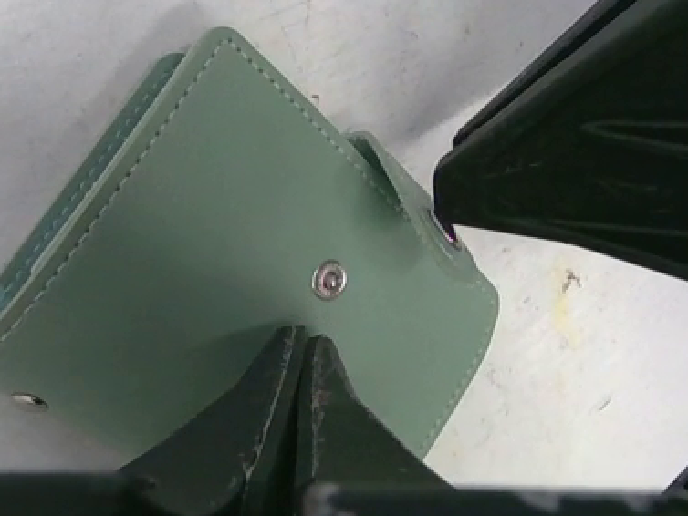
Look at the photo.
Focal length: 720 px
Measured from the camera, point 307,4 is 6 inches away.
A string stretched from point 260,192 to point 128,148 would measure 1 inch.
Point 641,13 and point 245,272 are 3 inches apart.
